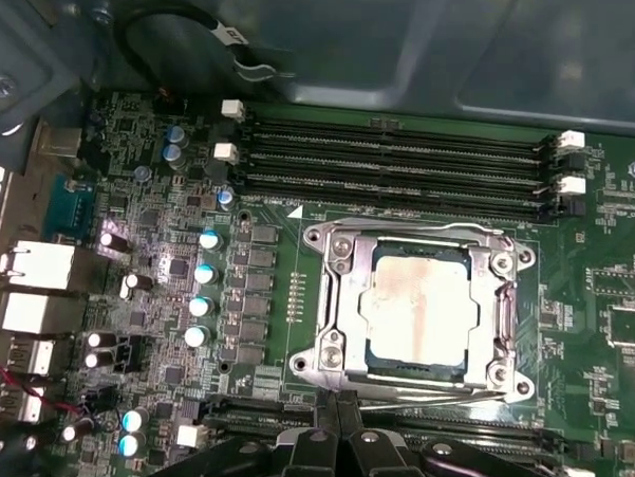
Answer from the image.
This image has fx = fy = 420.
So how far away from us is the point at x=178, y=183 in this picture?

19.4cm.

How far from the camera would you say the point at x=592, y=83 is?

16.9cm.

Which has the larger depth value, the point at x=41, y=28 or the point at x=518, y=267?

The point at x=518, y=267.

